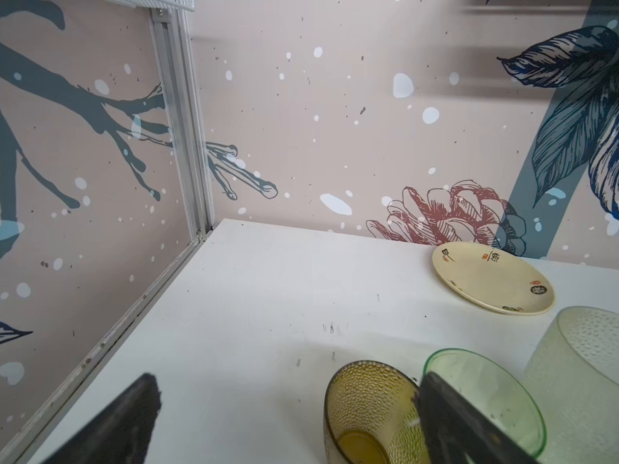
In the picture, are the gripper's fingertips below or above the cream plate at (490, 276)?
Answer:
In the picture, the gripper's fingertips are below the cream plate at (490, 276).
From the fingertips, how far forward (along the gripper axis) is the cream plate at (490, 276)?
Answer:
27.3 centimetres along the approach axis.
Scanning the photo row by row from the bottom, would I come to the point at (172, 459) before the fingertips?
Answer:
Yes.
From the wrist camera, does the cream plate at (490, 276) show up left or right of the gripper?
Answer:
Should be right.
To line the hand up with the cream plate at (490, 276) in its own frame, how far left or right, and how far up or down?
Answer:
Shift 31.3 centimetres to the right and 15.3 centimetres down.
